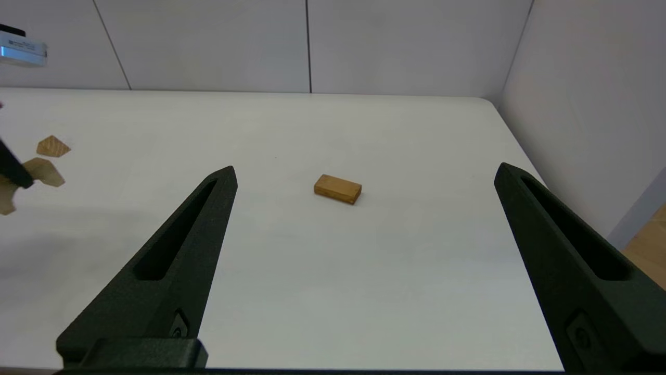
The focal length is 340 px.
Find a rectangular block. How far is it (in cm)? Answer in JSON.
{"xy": [337, 189], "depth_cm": 44.5}
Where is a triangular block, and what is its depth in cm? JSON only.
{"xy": [51, 147], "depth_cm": 53.9}
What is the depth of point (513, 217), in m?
0.110
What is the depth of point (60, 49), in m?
0.678
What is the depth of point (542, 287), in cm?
9.3
